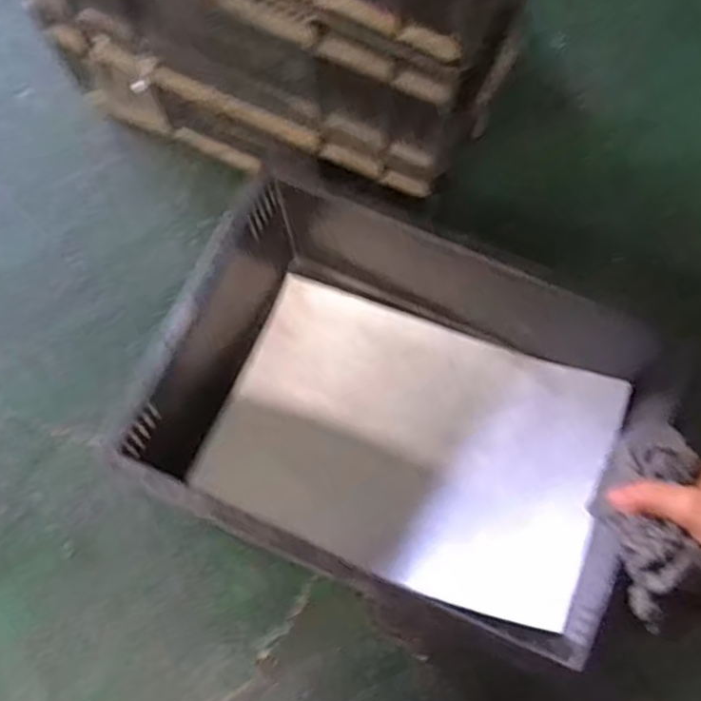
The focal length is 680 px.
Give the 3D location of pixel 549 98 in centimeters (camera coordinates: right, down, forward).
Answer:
(17.8, -21.6, 63.0)

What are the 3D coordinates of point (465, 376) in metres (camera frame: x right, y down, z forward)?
(0.096, 0.026, 0.558)

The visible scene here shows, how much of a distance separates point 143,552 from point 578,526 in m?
0.34

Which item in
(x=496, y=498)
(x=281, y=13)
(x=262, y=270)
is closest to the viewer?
(x=281, y=13)

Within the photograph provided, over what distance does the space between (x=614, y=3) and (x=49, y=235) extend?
573 millimetres

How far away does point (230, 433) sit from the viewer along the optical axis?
1.770ft

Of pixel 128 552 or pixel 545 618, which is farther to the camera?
pixel 128 552

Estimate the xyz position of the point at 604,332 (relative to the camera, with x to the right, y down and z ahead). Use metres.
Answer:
(0.193, -0.009, 0.514)

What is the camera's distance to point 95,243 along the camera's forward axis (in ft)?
2.04

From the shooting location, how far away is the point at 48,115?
65.9cm

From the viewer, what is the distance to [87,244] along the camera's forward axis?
620 mm

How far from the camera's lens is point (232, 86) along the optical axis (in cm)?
53.0

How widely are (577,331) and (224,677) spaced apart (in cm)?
38.0

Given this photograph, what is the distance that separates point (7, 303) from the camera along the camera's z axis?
598 mm

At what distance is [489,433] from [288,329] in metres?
0.19

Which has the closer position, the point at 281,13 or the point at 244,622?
the point at 281,13

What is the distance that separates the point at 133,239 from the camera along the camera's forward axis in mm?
625

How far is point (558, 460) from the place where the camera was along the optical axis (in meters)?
0.51

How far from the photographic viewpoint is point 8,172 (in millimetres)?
637

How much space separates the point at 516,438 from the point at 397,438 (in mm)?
94

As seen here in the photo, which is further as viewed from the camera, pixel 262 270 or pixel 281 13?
pixel 262 270

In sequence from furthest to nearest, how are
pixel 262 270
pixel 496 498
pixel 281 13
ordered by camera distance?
pixel 262 270 → pixel 496 498 → pixel 281 13

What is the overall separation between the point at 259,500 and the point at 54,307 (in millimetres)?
247
